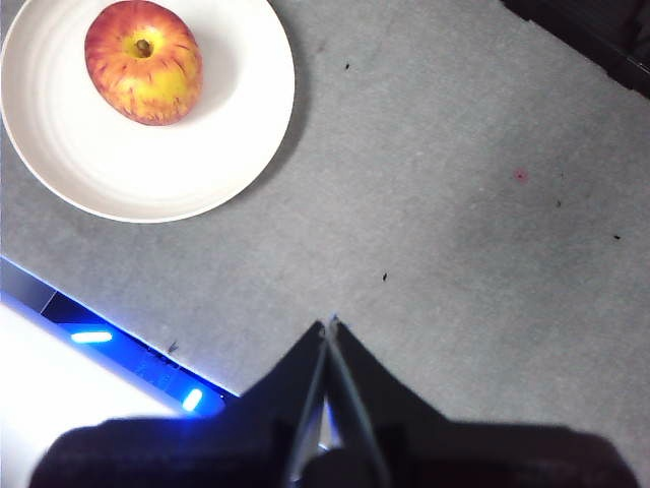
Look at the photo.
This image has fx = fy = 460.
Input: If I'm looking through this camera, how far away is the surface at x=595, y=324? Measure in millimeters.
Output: Roughly 355 millimeters from the viewpoint.
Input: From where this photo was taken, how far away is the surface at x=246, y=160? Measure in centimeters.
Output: It's 33.9 centimeters away.
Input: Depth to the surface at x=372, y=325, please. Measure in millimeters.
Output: Estimated at 344 millimeters.
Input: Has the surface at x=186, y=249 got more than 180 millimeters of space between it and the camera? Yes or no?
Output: yes
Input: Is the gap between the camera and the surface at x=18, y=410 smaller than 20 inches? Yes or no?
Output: yes
